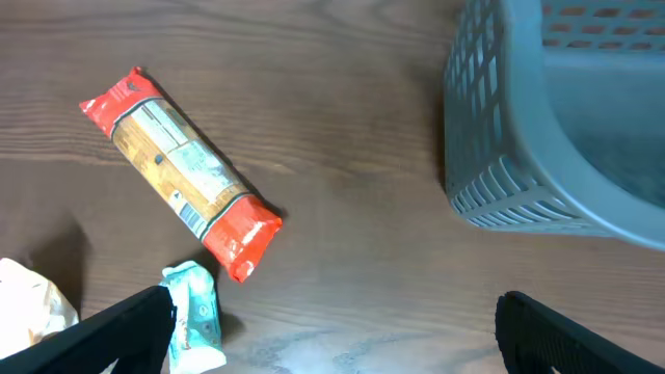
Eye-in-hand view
Someone who gets it wrong says the teal pack is on which side of the gripper in the camera view, left or right?
Right.
If you cropped rows off the bottom of the photo one at a time, which of the teal pack or the red-ended packet at (227, 217) would disappear first?
The teal pack.
If you stood in front of the camera, facing it, which way, right or left, would you turn your head to look straight at the teal pack?
Right.
